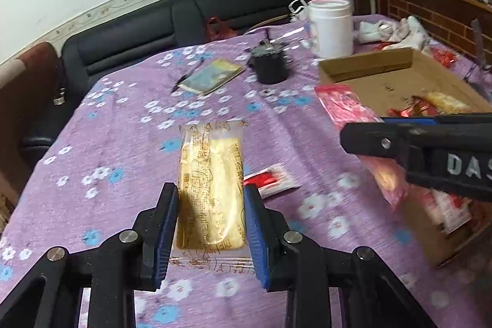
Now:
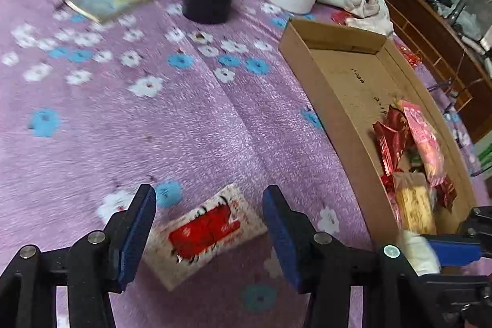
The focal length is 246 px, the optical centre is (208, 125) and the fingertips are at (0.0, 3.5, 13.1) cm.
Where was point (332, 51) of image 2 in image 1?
[368, 76]
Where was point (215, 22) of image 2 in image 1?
[278, 81]
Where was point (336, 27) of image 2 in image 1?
[362, 56]
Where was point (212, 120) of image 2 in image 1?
[270, 133]
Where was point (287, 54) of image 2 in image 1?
[324, 88]
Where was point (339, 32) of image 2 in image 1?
[367, 58]
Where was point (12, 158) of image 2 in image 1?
[150, 163]
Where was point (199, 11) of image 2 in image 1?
[265, 76]
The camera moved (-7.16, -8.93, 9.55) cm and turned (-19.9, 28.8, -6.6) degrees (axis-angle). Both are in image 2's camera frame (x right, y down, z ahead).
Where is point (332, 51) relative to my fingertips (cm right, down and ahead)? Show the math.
Match in image 1: (368, 76)
Lens distortion: too large to triangulate
Depth ≈ 27.3 cm
Right of the camera ≈ 15.8 cm
Down from the camera ≈ -9.5 cm
Offset = (right, down, depth) − fingertips = (15.8, -9.5, 27.3) − (0.0, 3.5, 13.1) = (15.8, -13.0, 14.2) cm
Between the fingers? no
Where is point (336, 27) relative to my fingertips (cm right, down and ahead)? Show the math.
Match in image 1: (362, 56)
Lens distortion: too large to triangulate
Depth ≈ 24.2 cm
Right of the camera ≈ 14.9 cm
Down from the camera ≈ -11.4 cm
Offset = (right, down, depth) − fingertips = (14.9, -11.4, 24.2) − (0.0, 3.5, 13.1) = (14.9, -14.9, 11.1) cm
Between the fingers? no
